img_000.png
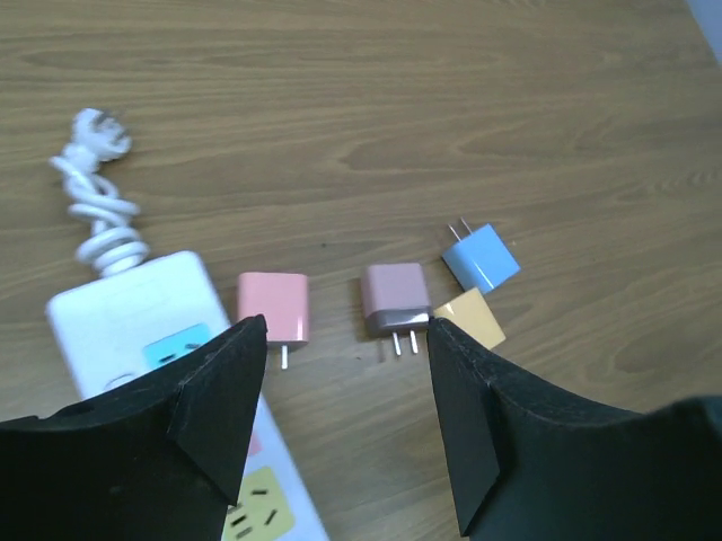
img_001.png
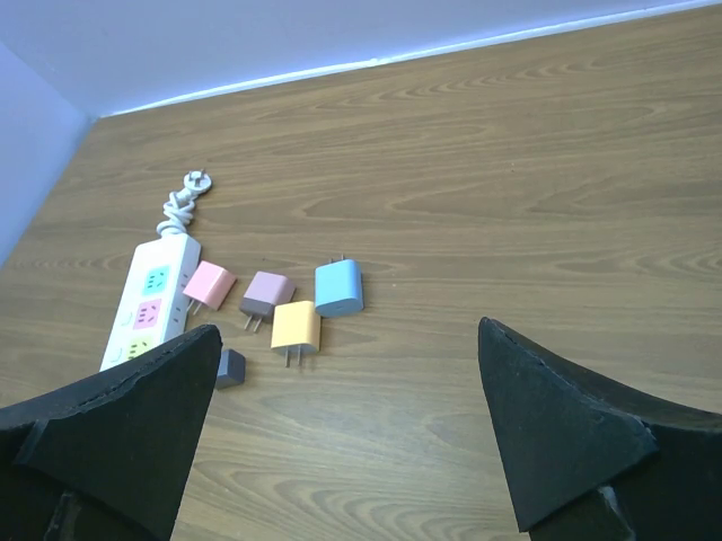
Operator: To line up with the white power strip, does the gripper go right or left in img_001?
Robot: left
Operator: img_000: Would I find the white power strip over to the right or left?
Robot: left
